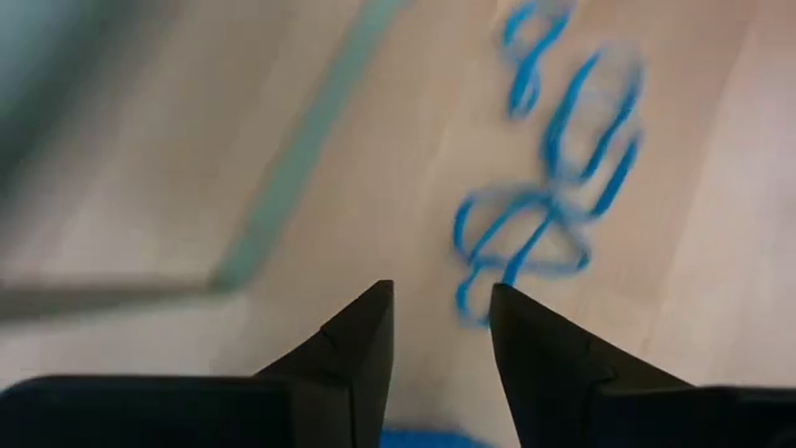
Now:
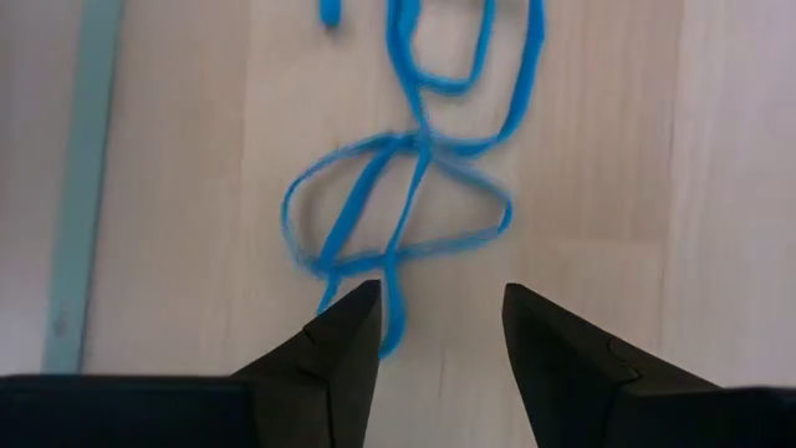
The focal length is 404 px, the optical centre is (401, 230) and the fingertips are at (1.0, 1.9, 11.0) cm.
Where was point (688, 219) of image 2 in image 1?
[669, 301]
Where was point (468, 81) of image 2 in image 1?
[582, 176]
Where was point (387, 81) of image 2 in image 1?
[532, 159]
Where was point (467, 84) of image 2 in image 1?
[581, 177]
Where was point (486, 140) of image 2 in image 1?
[584, 212]
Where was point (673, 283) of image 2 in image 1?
[653, 336]
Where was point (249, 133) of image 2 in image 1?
[436, 160]
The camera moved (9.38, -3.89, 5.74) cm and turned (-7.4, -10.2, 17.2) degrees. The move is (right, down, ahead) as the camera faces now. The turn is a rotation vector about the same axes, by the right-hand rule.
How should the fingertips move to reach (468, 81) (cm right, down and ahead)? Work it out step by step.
Same point in image 1: (582, 176)
Lens distortion: small
With the camera's turn undone = (582, 176) rotated by (7.4, 10.2, -17.2) degrees = (648, 43)
Shift in x = 648 - 468 = 180 px
Pixels from centre = 648 - 401 = 247 px
Depth = (focal length × move right - pixels from centre × move ahead) / shift = (404 × 9.38 - 247 × 5.74) / 180 = (3789.52 - 1417.78) / 180 = 2371.74 / 180 = 13.2 cm
Right of the camera = (x - centre x) × depth / focal length = (468 - 401) × 13.2 / 404 = 2.2 cm
Down from the camera = (y - centre y) × depth / focal length = (81 - 230) × 13.2 / 404 = -4.9 cm
From the fingertips = (right, down, depth) - fingertips = (2.2, -4.9, 13.2) - (1.0, 1.9, 11.0) = (1.2, -6.8, 2.2) cm
Between the fingers? no
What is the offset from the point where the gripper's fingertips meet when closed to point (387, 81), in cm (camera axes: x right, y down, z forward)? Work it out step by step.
Same point in image 1: (532, 159)
Lens distortion: small
With the camera's turn undone = (532, 159) rotated by (7.4, 10.2, -17.2) degrees = (584, 45)
Shift in x = 584 - 387 = 197 px
Pixels from centre = 584 - 401 = 183 px
Depth = (focal length × move right - pixels from centre × move ahead) / shift = (404 × 9.38 - 183 × 5.74) / 197 = (3789.52 - 1050.42) / 197 = 2739.1 / 197 = 13.9 cm
Right of the camera = (x - centre x) × depth / focal length = (387 - 401) × 13.9 / 404 = -0.5 cm
Down from the camera = (y - centre y) × depth / focal length = (81 - 230) × 13.9 / 404 = -5.1 cm
From the fingertips = (right, down, depth) - fingertips = (-0.5, -5.1, 13.9) - (1.0, 1.9, 11.0) = (-1.5, -7.0, 2.9) cm
Between the fingers? no
